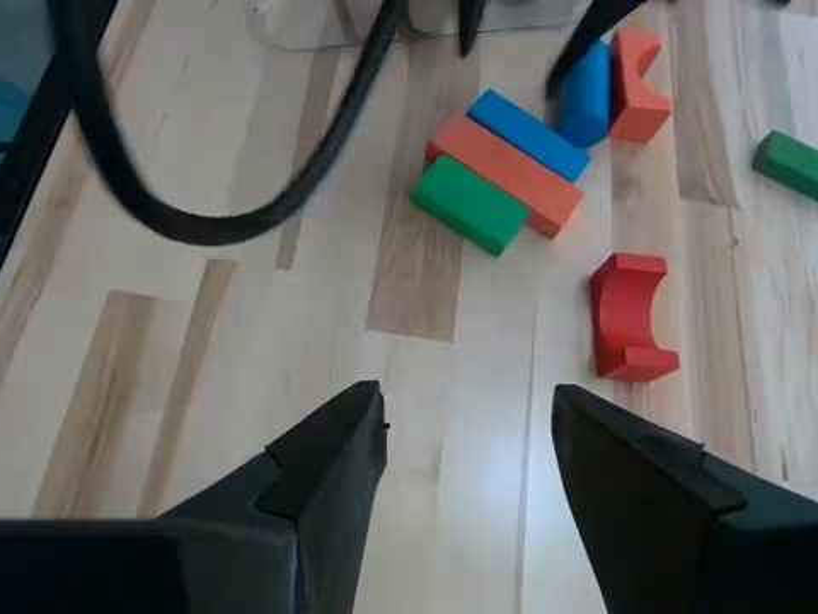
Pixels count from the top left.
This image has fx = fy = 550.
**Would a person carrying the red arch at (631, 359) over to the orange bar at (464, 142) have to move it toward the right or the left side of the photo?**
left

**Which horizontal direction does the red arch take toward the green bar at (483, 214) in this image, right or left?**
left

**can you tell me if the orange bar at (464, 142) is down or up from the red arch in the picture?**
up

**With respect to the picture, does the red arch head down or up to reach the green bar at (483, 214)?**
up

